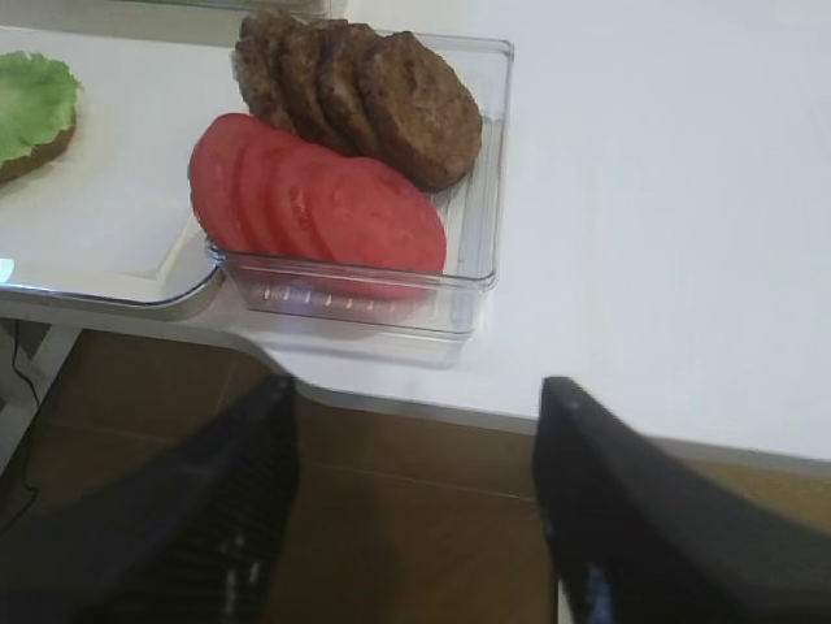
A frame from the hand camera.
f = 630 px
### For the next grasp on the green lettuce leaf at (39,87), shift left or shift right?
For the green lettuce leaf at (39,87), it's left.

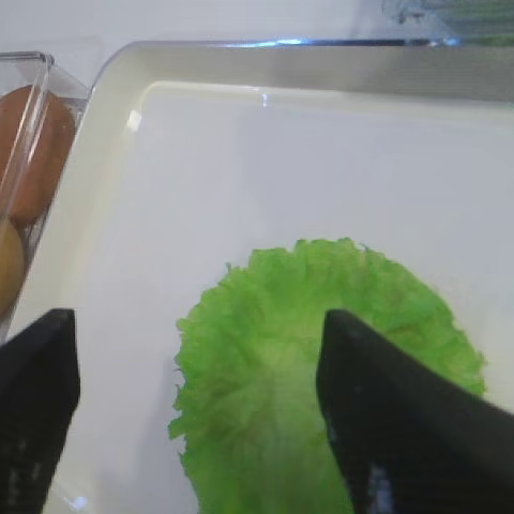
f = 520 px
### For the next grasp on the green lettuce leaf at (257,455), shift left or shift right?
For the green lettuce leaf at (257,455), it's right.

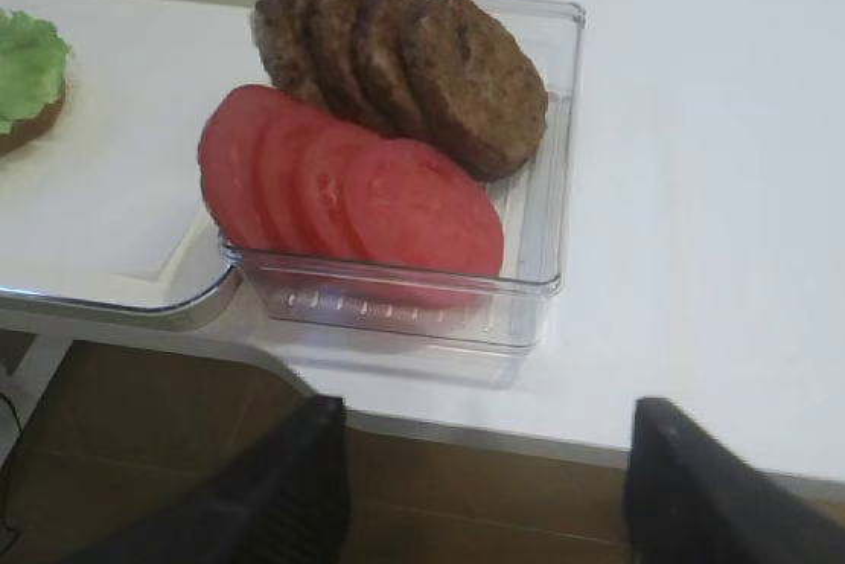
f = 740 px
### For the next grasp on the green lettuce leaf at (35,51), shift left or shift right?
For the green lettuce leaf at (35,51), it's left.

